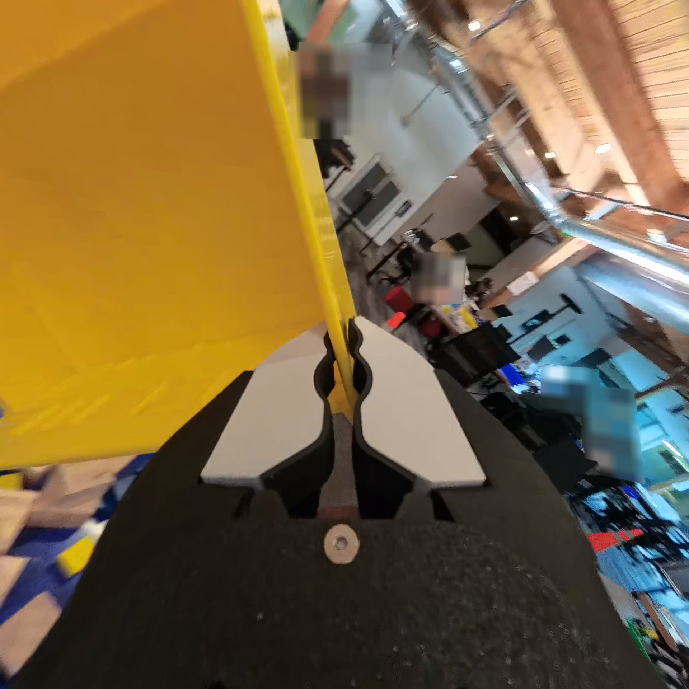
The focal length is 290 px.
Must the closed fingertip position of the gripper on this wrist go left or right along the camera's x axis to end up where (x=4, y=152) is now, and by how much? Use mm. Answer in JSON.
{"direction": "left", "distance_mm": 196}

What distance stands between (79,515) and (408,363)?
41.5 cm

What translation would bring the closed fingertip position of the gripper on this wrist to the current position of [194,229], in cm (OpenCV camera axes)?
(-9.2, -6.1, 3.5)

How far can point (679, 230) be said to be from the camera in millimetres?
3638

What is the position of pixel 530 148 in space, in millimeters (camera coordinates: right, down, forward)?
(2863, -3012, 4440)

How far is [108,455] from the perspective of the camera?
0.482 ft

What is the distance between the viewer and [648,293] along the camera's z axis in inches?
149.59

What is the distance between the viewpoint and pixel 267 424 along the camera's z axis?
0.076 metres

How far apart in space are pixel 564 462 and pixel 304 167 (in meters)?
2.189

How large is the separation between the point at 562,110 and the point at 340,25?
333.2 cm

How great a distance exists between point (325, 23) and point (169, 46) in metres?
5.004

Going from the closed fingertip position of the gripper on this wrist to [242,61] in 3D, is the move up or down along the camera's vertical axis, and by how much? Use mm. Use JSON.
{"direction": "up", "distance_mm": 128}

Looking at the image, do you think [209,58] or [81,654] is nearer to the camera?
[81,654]

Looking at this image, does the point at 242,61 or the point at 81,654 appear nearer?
the point at 81,654

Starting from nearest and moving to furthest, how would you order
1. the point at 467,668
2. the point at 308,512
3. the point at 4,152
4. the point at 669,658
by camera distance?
the point at 467,668 < the point at 4,152 < the point at 308,512 < the point at 669,658

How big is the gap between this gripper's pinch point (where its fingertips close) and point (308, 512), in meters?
0.316

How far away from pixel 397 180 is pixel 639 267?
473.8cm

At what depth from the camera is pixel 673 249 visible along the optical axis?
345.7 centimetres

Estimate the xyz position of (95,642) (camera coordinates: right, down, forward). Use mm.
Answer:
(-34, 40, 39)

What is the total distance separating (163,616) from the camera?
0.041 m

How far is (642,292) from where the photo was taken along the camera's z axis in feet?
12.713

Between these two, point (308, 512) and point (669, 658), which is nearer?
point (308, 512)

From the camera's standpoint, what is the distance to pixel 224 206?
0.560ft

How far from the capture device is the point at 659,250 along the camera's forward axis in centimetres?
337.4

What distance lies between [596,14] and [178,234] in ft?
14.901

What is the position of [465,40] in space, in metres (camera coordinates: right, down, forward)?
(1.697, -4.255, 4.039)

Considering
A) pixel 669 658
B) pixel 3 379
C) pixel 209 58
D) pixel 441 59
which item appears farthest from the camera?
pixel 441 59
